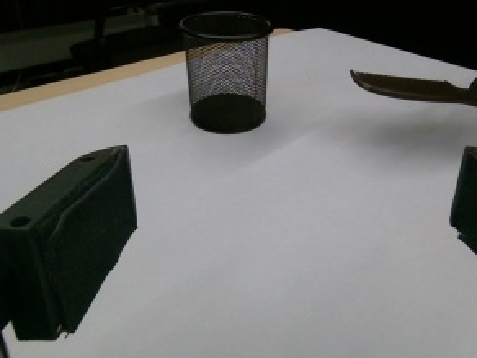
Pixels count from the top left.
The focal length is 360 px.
the cup, width
Round it.
=> About 8 cm.
